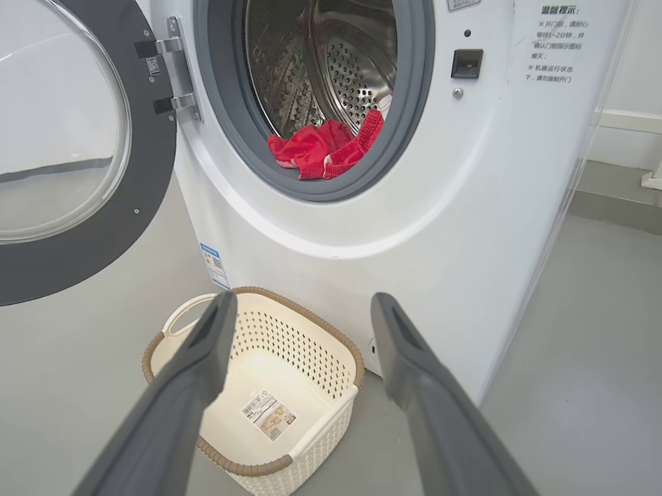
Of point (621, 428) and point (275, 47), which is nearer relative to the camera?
point (621, 428)

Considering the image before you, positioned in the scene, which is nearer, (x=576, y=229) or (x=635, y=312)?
(x=635, y=312)

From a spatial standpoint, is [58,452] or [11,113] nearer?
[11,113]

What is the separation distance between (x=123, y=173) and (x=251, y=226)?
210 mm

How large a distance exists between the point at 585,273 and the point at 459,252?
636mm

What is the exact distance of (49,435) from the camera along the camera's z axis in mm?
499

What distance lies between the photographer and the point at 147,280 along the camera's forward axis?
0.859 meters

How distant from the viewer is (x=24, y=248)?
0.407 m

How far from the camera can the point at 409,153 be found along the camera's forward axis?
0.374 m

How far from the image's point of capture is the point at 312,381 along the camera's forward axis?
572 mm

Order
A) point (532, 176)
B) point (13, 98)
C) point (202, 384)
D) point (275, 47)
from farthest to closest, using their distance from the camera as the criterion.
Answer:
point (275, 47), point (13, 98), point (532, 176), point (202, 384)

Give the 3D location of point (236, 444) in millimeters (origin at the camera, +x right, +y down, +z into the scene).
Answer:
(-146, 306, 489)

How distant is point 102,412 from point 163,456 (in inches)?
26.17

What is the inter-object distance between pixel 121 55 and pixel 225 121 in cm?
15.7

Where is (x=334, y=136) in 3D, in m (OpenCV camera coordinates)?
(0.002, -0.176, 0.553)

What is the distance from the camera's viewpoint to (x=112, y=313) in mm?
754

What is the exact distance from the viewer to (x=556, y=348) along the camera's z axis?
647 millimetres

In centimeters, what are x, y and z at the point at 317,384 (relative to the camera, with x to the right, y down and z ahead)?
(-2.4, 23.4, 56.6)

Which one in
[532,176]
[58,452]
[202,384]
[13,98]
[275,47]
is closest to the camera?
[202,384]

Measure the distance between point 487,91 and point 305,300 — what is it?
39.6cm

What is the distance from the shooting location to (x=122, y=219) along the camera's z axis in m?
0.506

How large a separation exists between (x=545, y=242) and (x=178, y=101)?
1.687ft

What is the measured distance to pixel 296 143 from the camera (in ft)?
1.774
